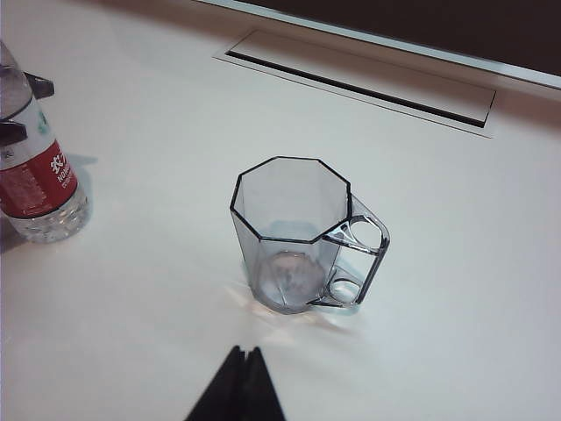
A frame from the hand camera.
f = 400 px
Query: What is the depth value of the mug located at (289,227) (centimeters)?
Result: 32.3 centimeters
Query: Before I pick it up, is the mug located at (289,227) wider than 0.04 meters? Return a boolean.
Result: true
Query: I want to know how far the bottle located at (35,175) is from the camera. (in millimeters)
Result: 304 millimeters
